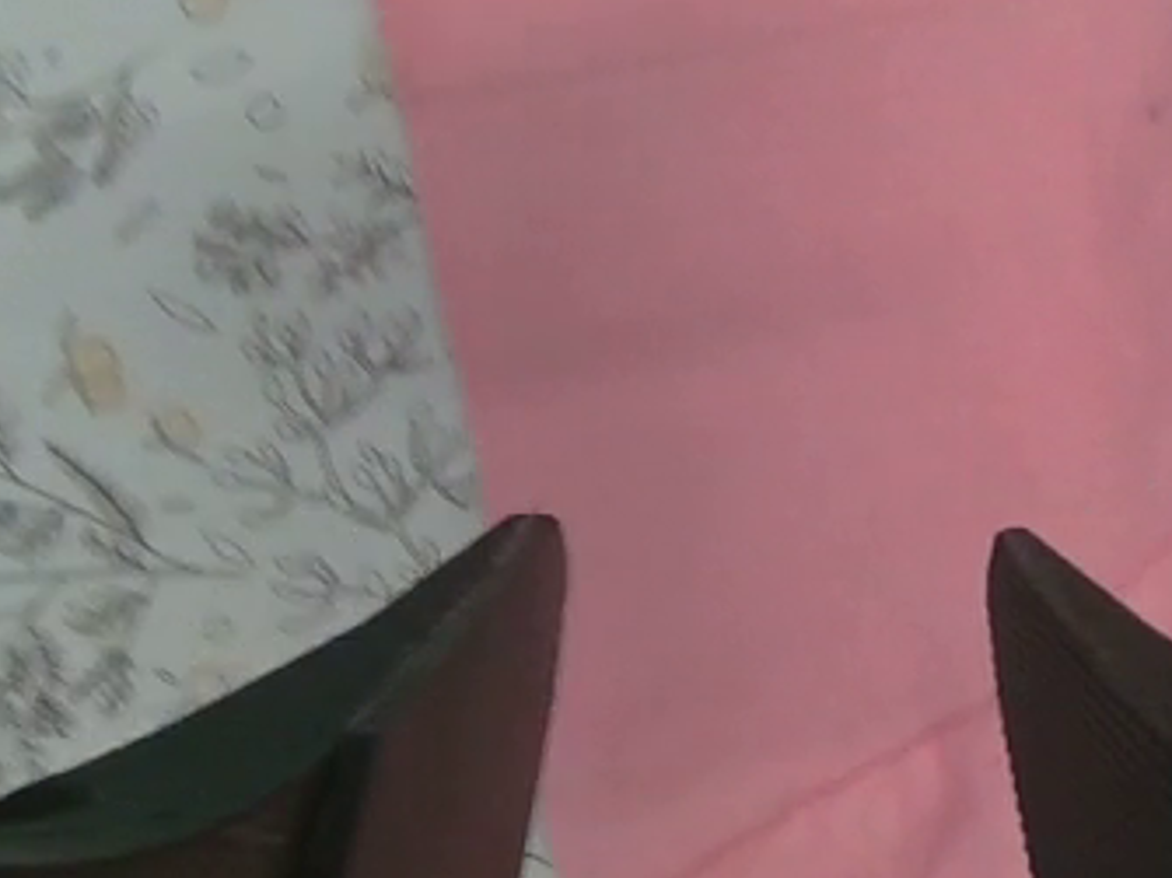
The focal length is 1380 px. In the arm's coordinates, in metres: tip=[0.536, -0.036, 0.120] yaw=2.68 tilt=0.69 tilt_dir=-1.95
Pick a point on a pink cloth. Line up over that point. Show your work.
Pink cloth: pixel (893, 218)
Spot straight below the gripper: (809, 378)
Gap right in the picture ≈ 0.014 m
Gap up in the picture ≈ 0.029 m
Picture right, in the arm's axes = (cos(yaw), sin(yaw)) = (cos(2.68), sin(2.68)) = (-0.895, 0.445)
Picture up, in the arm's axes = (-sin(yaw), cos(yaw)) = (-0.445, -0.895)
Move = gap right × picture right + gap up × picture up = 0.014 × (-0.895, 0.445) + 0.029 × (-0.445, -0.895) = (-0.025, -0.020) m
Target = tip + move = (0.536, -0.036) + (-0.025, -0.020) = (0.511, -0.056) m
Distance to move = √((-0.025)² + (-0.020)²) = 0.032 m
Lined up already (within 0.02 m)? 0.032 ≥ 0.02, so no
